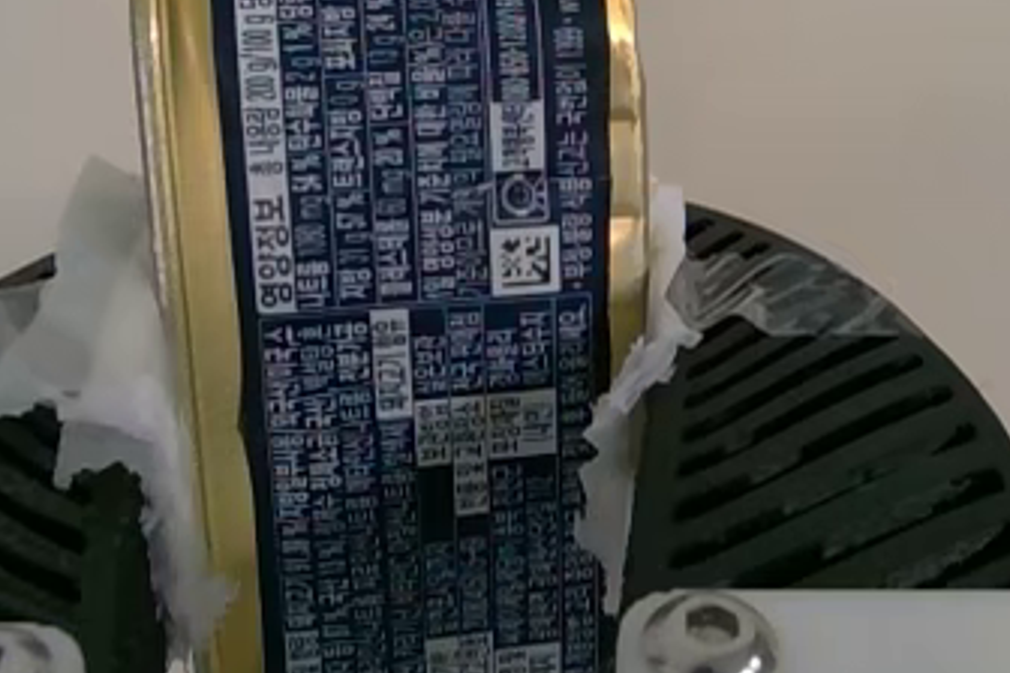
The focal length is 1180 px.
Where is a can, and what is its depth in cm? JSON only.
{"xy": [398, 130], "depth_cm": 10.7}
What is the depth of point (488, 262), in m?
0.110
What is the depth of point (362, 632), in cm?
11.4
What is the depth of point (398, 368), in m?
0.110
